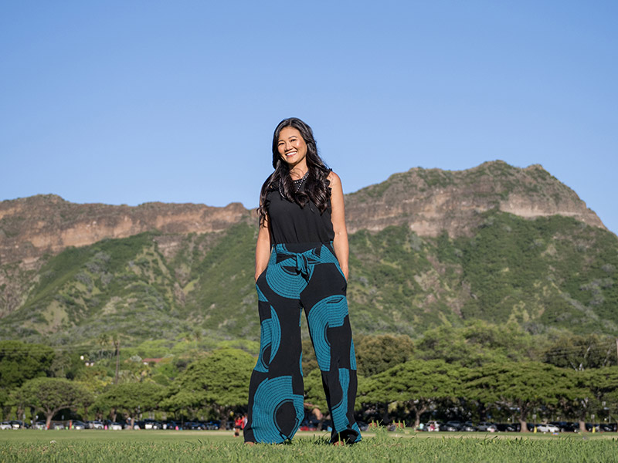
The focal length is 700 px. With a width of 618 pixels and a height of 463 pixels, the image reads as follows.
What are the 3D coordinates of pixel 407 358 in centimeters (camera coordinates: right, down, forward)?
(1000, 1290, 7062)

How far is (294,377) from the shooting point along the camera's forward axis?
5.95m

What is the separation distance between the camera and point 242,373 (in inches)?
2276

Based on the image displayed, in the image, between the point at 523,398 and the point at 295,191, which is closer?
the point at 295,191

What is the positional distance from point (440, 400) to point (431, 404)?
4.52m

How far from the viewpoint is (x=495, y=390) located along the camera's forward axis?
5009cm

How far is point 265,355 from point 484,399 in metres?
46.6

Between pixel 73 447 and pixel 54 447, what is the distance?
0.21 metres

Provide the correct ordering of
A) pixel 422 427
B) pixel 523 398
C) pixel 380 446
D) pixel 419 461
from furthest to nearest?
1. pixel 422 427
2. pixel 523 398
3. pixel 380 446
4. pixel 419 461

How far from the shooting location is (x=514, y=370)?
165 ft

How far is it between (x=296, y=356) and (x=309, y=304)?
1.53ft

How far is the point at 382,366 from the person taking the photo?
2699 inches

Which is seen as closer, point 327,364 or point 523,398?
point 327,364

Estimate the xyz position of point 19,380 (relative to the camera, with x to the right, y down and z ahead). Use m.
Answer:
(-32.24, 16.57, 77.50)

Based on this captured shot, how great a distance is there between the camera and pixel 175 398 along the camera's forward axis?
56906 mm

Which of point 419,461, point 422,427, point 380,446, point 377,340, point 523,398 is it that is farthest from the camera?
point 377,340

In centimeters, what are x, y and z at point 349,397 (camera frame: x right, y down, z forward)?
(34, 139, 583)

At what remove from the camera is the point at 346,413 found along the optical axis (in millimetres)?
5684

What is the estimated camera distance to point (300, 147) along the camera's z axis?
6.43m

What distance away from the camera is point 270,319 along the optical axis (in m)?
5.97

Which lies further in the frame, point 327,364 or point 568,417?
point 568,417

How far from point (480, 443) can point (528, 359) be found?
70683 millimetres

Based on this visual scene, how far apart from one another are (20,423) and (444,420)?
128ft
